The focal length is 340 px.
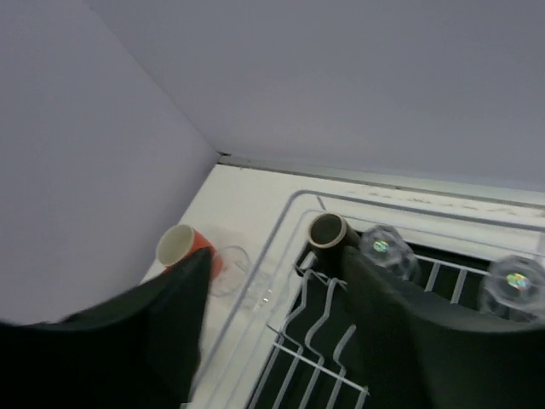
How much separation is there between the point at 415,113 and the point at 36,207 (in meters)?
0.640

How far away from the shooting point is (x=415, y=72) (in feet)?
1.281

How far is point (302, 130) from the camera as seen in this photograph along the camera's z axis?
0.599 m

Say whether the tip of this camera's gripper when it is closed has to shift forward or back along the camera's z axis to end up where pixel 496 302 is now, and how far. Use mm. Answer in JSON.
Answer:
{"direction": "forward", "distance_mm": 162}

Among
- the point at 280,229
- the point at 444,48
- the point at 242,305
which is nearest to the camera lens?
the point at 444,48

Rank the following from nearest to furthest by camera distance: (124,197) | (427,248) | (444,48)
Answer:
(444,48)
(427,248)
(124,197)

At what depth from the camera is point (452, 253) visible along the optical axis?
415 millimetres

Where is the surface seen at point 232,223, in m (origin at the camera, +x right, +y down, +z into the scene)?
(-0.096, 0.029, 0.693)

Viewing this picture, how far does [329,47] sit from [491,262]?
1.064 feet

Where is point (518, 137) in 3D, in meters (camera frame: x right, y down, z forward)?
(0.291, -0.088, 0.402)

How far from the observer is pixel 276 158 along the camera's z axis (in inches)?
29.07

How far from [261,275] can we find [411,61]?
15.58 inches

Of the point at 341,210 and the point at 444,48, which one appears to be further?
the point at 341,210

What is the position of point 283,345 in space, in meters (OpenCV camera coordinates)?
(0.005, 0.178, 0.439)

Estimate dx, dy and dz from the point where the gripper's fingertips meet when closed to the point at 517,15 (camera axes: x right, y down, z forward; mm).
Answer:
(213, -190, 146)

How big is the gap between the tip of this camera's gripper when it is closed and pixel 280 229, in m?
0.476

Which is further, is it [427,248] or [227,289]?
[227,289]

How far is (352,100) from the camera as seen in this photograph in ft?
1.566

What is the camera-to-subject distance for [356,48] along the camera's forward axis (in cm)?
40.0

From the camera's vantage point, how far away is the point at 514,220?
17.51 inches

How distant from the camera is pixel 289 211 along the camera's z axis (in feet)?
2.097

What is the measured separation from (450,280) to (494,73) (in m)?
0.233

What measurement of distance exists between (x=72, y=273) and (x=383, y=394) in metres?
0.713

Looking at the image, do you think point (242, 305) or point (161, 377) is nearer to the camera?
point (161, 377)

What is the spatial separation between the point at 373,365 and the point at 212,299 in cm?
53.9

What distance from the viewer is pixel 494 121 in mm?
398

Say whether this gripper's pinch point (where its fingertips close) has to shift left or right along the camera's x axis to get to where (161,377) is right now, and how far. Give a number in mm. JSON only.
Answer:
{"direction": "left", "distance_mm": 30}
